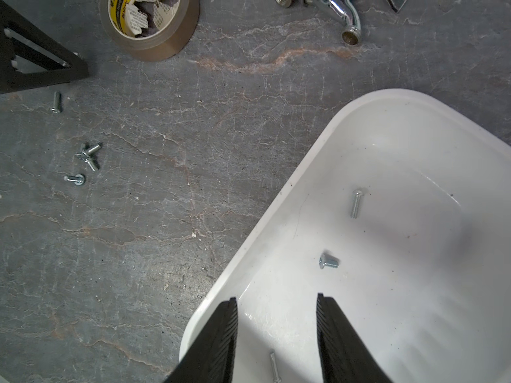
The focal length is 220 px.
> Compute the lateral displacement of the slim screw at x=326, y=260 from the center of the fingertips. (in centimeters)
right by 4.3 centimeters
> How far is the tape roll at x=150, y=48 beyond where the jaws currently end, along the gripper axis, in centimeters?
roughly 19.5 centimeters
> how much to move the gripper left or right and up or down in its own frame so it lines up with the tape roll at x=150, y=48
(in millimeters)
left by 129 millimeters, up by 108 millimeters
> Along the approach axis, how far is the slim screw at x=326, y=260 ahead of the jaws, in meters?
roughly 0.089 meters
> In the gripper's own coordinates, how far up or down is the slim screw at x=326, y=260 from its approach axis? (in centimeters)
down by 5.2 centimeters
